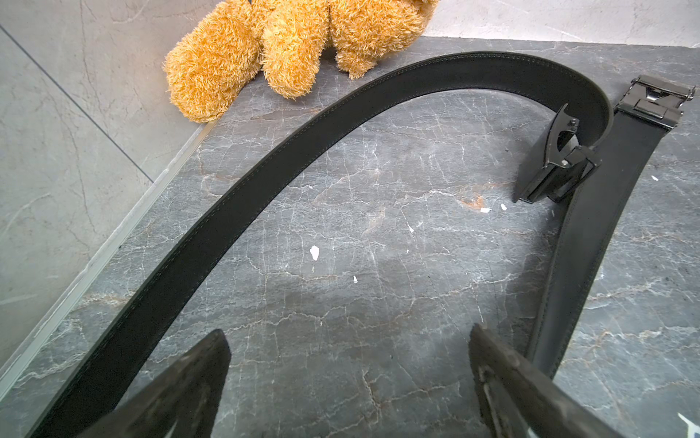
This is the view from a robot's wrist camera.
If a tape measure were stretched from the arched belt at pixel x=264, y=182 to the straight belt at pixel x=591, y=247, which way would it unroll in the image, right or left?
Answer:
right
Is the straight belt at pixel x=591, y=247 closer to the image's left edge than to its right edge?
Answer:
no
